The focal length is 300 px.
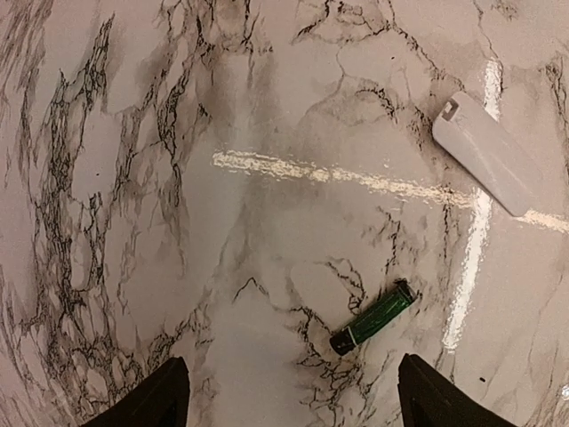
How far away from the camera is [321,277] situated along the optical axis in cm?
12.9

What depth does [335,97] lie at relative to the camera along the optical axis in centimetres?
12.3

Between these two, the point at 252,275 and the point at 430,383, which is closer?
the point at 430,383

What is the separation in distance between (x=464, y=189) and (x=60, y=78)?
0.26 metres

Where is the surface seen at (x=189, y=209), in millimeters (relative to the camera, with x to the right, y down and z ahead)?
(-48, -5, 139)

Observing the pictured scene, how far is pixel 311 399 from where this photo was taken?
0.13m

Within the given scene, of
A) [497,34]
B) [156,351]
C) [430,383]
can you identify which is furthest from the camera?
[156,351]

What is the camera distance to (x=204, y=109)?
0.442ft

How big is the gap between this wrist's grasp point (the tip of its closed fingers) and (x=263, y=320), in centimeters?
4.5

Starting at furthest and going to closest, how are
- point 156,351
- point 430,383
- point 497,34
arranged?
point 156,351 → point 497,34 → point 430,383

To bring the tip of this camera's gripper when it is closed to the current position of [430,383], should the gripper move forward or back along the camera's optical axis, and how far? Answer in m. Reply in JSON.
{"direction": "back", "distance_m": 0.024}

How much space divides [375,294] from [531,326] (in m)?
0.09

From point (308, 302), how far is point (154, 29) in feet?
0.56

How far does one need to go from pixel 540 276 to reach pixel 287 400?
14.1cm

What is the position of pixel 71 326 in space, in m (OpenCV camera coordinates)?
(-0.154, 0.076, 0.164)

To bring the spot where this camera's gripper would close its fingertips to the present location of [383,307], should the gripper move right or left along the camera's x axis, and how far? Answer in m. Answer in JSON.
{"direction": "right", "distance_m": 0.038}

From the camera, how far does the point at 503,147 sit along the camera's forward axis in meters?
0.11

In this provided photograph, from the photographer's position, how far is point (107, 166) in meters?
0.15

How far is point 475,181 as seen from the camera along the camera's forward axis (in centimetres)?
11.3

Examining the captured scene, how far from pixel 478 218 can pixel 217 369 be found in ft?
0.48

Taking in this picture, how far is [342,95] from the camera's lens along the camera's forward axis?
122 mm

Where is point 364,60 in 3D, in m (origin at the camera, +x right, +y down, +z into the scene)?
(0.033, -0.072, 0.119)

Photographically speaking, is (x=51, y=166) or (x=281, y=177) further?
(x=51, y=166)

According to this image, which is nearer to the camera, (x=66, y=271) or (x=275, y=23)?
(x=275, y=23)

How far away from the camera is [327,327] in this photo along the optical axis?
130 millimetres

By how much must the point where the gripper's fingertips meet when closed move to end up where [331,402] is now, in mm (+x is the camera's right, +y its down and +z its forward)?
(20, 39, 38)

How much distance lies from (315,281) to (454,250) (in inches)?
2.49
